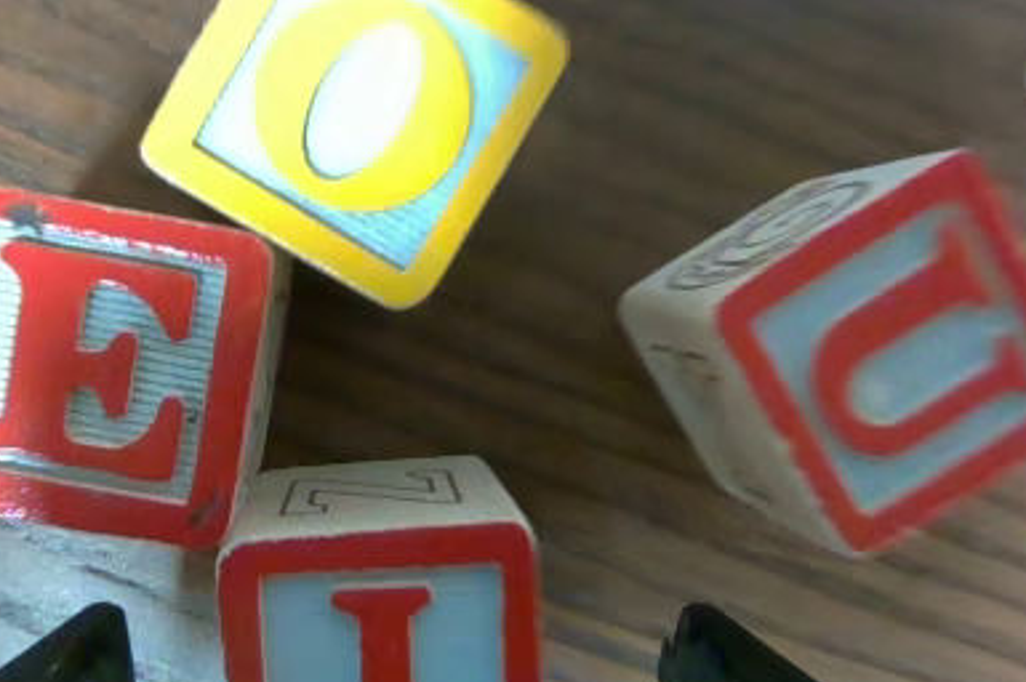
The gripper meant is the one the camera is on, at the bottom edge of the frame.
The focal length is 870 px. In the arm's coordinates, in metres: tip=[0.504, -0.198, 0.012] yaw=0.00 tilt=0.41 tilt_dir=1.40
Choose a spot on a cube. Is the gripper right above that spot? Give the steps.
Cube: at (379, 550)
Where the gripper would land: (381, 655)
Offset right in the picture ≈ -0.001 m
Offset up in the picture ≈ 0.016 m
Picture right, in the arm's axes = (cos(yaw), sin(yaw)) = (cos(0.00), sin(0.00)) = (1.000, 0.000)
Picture up, in the arm's axes = (-sin(yaw), cos(yaw)) = (0.000, 1.000)
Move = offset right × picture right + offset up × picture up = -0.001 × (1.000, 0.000) + 0.016 × (0.000, 1.000) = (-0.001, 0.016) m
Goal = tip + move = (0.504, -0.198) + (-0.001, 0.016) = (0.503, -0.182) m
Length of the move = √((-0.001)² + 0.016²) = 0.016 m
Lined up (within 0.02 m)? 0.016 < 0.02, so yes
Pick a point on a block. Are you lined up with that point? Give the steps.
Block: at (369, 73)
Where the gripper would land: (381, 655)
Offset right in the picture ≈ -0.003 m
Offset up in the picture ≈ 0.059 m
Picture right, in the arm's axes = (cos(yaw), sin(yaw)) = (cos(0.00), sin(0.00)) = (1.000, 0.000)
Picture up, in the arm's axes = (-sin(yaw), cos(yaw)) = (0.000, 1.000)
Move = offset right × picture right + offset up × picture up = -0.003 × (1.000, 0.000) + 0.059 × (0.000, 1.000) = (-0.003, 0.059) m
Goal = tip + move = (0.504, -0.198) + (-0.003, 0.059) = (0.501, -0.139) m
Length of the move = √((-0.003)² + 0.059²) = 0.059 m
Lined up (within 0.02 m)? 0.059 ≥ 0.02, so no
